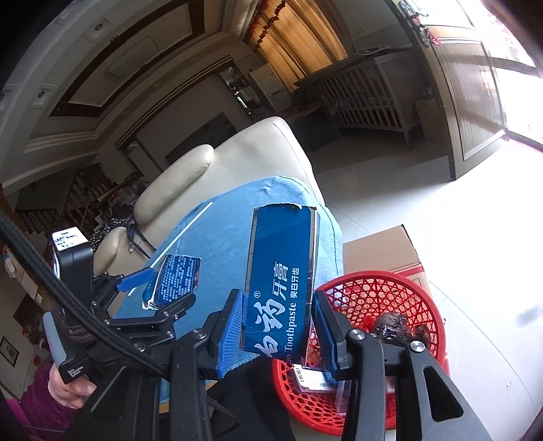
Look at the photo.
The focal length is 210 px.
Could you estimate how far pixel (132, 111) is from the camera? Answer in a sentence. The depth is 328.6 centimetres.
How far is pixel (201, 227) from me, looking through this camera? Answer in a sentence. I'd estimate 73.9 centimetres.
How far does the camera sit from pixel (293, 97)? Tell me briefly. Somewhere near 369.0 centimetres.
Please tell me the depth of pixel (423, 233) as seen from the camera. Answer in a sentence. It's about 88.2 centimetres away.
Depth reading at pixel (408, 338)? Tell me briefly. About 22.7 centimetres.
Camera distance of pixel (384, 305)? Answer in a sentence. The depth is 30.9 centimetres.
